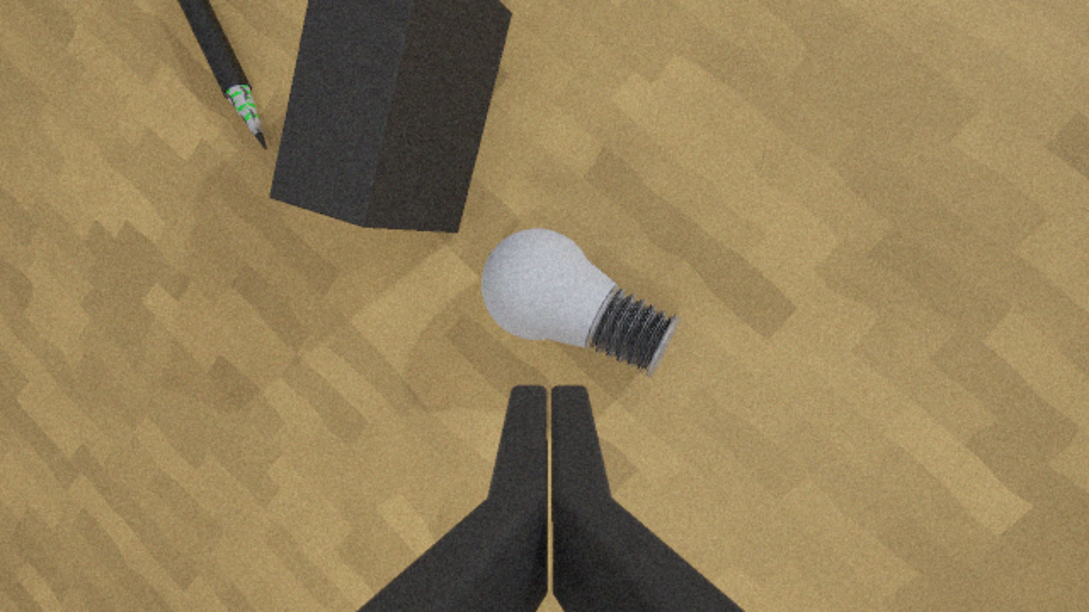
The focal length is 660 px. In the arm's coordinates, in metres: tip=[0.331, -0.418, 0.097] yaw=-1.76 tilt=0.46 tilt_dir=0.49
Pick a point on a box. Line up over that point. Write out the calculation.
Box: pixel (390, 109)
Going straight down, the gripper lands at: (646, 347)
Offset right in the picture ~ -0.074 m
Offset up in the picture ~ 0.077 m
Picture right, in the arm's axes = (cos(yaw), sin(yaw)) = (cos(-1.76), sin(-1.76)) = (-0.188, -0.982)
Picture up, in the arm's axes = (-sin(yaw), cos(yaw)) = (0.982, -0.188)
Move = offset right * picture right + offset up * picture up = -0.074 * (-0.188, -0.982) + 0.077 * (0.982, -0.188) = (0.090, 0.058) m
Target = tip + move = (0.331, -0.418) + (0.090, 0.058) = (0.421, -0.360) m
Length of the move = sqrt(0.090**2 + 0.058**2) = 0.107 m
Already lined up (within 0.02 m)? 0.107 >= 0.02, so no
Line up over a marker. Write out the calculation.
Marker: pixel (223, 62)
Going straight down, the gripper lands at: (646, 347)
Offset right in the picture ~ -0.193 m
Offset up in the picture ~ 0.118 m
Picture right, in the arm's axes = (cos(yaw), sin(yaw)) = (cos(-1.76), sin(-1.76)) = (-0.188, -0.982)
Picture up, in the arm's axes = (-sin(yaw), cos(yaw)) = (0.982, -0.188)
Move = offset right * picture right + offset up * picture up = -0.193 * (-0.188, -0.982) + 0.118 * (0.982, -0.188) = (0.152, 0.167) m
Target = tip + move = (0.331, -0.418) + (0.152, 0.167) = (0.483, -0.251) m
Length of the move = sqrt(0.152**2 + 0.167**2) = 0.226 m
Already lined up (within 0.02 m)? 0.226 >= 0.02, so no
